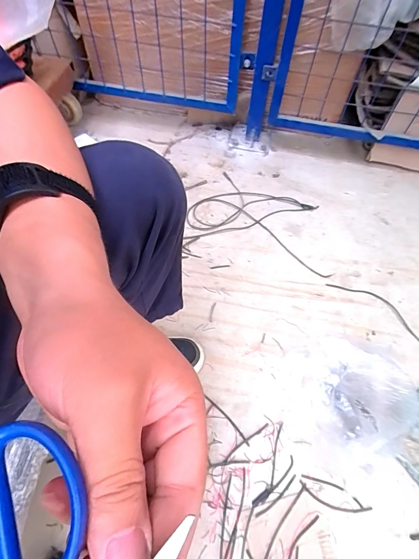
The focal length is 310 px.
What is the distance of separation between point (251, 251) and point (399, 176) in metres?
0.586

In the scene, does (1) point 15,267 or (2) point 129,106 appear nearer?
(1) point 15,267

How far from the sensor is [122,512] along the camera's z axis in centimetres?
10.5

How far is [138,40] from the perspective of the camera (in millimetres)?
950

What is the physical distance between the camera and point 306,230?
88.9 centimetres

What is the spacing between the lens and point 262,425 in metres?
0.623

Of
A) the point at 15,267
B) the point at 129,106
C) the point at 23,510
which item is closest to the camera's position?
the point at 15,267

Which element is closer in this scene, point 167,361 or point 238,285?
point 167,361

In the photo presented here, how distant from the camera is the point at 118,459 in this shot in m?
0.107

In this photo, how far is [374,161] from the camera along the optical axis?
101.9 cm

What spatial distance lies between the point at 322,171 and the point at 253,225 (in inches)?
13.22

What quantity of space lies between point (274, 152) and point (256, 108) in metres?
0.160

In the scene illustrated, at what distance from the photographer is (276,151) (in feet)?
3.500

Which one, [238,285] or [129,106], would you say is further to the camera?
[129,106]

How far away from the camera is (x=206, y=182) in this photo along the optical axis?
985 millimetres

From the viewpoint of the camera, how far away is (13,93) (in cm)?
22.9

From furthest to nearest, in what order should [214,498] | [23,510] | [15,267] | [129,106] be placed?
[129,106], [214,498], [23,510], [15,267]

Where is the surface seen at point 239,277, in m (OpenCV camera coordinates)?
(0.077, -0.005, 0.808)

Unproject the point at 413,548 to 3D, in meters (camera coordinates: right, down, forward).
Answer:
(0.350, 0.462, 0.532)

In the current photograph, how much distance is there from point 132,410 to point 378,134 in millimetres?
1119

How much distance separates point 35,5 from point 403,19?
2.788ft

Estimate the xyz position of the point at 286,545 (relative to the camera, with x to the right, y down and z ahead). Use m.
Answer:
(0.130, 0.451, 0.525)

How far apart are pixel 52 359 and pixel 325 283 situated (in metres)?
0.770
